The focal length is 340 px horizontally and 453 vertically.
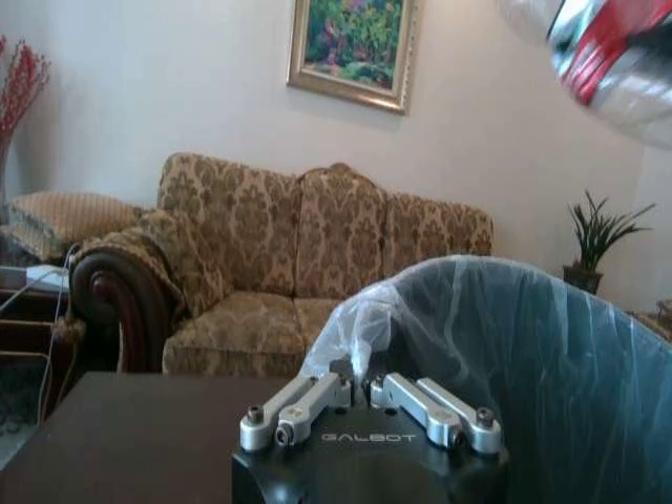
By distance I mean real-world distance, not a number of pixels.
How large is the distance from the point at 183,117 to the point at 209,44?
1.173 ft

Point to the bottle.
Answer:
[601, 51]

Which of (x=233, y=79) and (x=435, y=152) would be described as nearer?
(x=233, y=79)

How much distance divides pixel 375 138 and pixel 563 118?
1556 mm

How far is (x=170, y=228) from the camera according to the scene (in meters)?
1.41

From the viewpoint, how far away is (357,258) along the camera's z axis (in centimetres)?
201.9

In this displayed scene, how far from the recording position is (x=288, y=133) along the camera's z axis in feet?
7.16

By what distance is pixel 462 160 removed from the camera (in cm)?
248.0

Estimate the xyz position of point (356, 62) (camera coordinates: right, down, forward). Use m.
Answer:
(0.106, -0.934, 2.219)

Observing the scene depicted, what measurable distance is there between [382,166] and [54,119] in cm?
193.4

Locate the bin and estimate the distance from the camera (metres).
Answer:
(546,356), 0.301 metres

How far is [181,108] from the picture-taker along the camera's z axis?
2022mm

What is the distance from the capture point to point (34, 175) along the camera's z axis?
188.9 centimetres

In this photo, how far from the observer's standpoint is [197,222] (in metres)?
1.80

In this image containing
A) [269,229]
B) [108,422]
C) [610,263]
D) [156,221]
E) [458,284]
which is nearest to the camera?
[458,284]

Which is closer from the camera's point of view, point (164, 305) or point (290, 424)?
point (290, 424)

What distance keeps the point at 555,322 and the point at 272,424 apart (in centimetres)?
25.5

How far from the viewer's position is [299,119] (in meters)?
2.19

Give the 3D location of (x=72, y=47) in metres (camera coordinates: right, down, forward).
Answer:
(-1.466, -0.848, 1.868)
